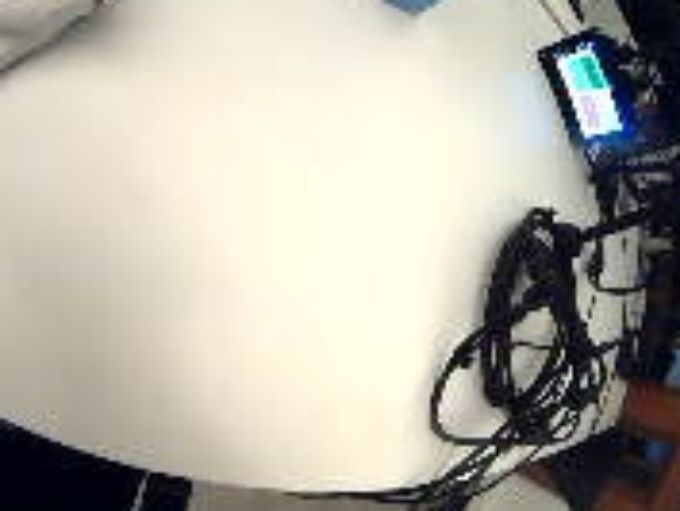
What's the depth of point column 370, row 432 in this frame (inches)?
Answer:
6.0 inches
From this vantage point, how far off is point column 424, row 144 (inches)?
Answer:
7.1 inches
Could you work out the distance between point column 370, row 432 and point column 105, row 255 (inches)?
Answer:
6.6 inches
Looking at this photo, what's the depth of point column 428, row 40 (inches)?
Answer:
8.1 inches
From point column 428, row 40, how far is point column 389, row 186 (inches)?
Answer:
5.8 inches
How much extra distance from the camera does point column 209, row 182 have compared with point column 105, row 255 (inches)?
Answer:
1.0 inches
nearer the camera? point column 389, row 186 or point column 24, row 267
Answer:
Point column 24, row 267
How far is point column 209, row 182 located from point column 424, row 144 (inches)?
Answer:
5.2 inches
